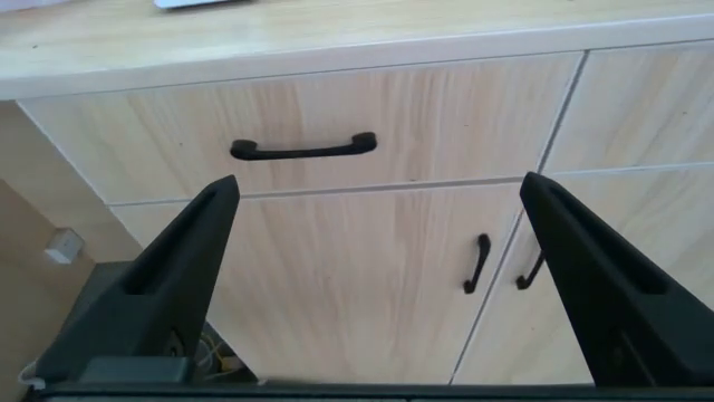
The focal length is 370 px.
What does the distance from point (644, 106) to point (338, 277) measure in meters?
0.35

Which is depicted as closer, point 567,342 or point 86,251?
point 567,342

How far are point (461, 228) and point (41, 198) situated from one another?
4.190 ft

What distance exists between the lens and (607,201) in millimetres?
370

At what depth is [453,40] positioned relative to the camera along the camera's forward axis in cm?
24.1

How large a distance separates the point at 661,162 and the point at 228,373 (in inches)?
44.98

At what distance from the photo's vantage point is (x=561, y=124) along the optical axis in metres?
0.28

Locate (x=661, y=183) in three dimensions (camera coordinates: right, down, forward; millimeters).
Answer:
(301, -18, 355)

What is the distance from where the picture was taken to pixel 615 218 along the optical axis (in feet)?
1.31

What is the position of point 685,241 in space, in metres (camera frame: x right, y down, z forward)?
(0.423, 0.050, 0.461)

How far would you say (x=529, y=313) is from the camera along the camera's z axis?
597mm

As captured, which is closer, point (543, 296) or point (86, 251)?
point (543, 296)

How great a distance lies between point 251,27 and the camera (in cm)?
26.9

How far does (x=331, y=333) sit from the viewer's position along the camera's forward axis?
63.8 cm

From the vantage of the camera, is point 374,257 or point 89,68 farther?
point 374,257

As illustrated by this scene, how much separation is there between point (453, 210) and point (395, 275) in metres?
0.14

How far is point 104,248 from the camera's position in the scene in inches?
51.10
